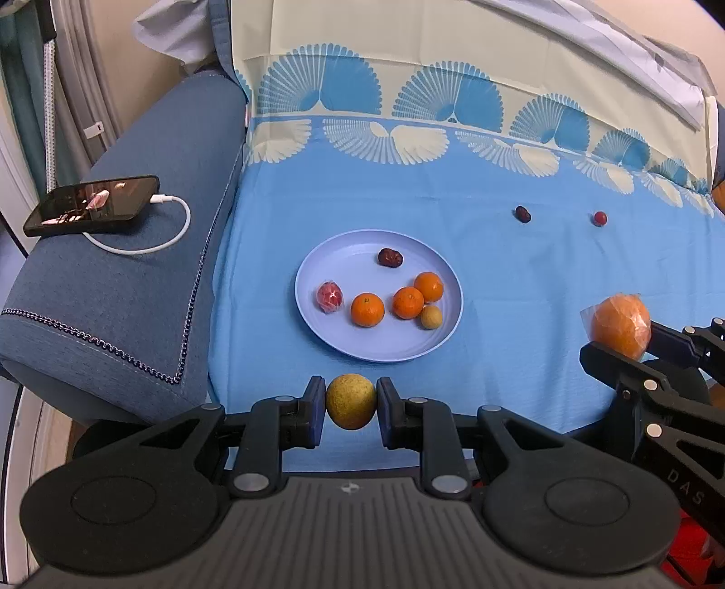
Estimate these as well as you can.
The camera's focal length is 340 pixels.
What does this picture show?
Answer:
Two black robot grippers hold small round fruits over a blue cloth where a plate of fruit is set out.
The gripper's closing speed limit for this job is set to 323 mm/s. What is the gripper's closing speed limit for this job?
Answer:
The gripper's closing speed limit is 323 mm/s.
How distant is the small yellow-green fruit at (350,401) from the plate at (362,340)? In mm, please.
Answer:
251
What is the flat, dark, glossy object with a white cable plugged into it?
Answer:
A phone
From the camera, how far is the small yellow-green fruit at (350,401)? In mm, please.
Answer:
126
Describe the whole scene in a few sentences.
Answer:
A blue cloth with a cream and blue shell-like pattern covers a surface, and a round pale plate holding several small fruits sits on it. A black gripper in the foreground holds a small round yellow-brown fruit, while another gripper on the right holds an orange fruit in clear wrapping. On the left, a dark device with a white cable rests on a blue padded armrest.
Say whether the plate at (362,340) is located less than 200 millimetres from the camera that shot this. Write 1 for yes and 0 for no.
Answer:
0
